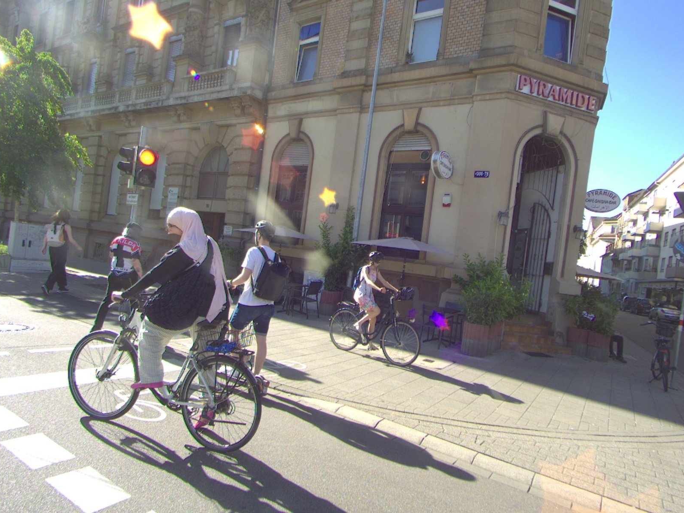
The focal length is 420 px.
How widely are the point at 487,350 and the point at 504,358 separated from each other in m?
0.41

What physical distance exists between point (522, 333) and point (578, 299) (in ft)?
5.21

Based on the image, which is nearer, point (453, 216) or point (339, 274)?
point (453, 216)

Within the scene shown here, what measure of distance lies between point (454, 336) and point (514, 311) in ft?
4.75

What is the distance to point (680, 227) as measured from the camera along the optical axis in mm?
39959

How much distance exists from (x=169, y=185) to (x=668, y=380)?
16.4 m

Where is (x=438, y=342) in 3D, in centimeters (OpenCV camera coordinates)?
(211, 179, 897)

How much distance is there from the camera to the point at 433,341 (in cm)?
896

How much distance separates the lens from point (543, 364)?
817 cm

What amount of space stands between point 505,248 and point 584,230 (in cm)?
207

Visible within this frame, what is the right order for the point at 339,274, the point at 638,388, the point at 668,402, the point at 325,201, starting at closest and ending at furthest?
the point at 668,402 < the point at 638,388 < the point at 339,274 < the point at 325,201

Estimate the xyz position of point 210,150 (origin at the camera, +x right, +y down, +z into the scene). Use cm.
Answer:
(-488, -381, 1620)

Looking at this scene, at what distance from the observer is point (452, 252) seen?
10.2 meters

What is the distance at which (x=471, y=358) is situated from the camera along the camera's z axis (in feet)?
25.8

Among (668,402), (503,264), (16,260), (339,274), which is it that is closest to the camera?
(668,402)

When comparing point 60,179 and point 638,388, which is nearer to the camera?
point 638,388

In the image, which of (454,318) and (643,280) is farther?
(643,280)

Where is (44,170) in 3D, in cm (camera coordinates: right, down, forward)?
(-928, -258, 1384)

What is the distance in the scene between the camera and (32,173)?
13.8m

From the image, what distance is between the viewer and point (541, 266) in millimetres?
10651

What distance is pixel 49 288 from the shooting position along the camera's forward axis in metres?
9.59

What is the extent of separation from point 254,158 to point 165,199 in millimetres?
5044

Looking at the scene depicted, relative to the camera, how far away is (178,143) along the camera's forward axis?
16.7 metres
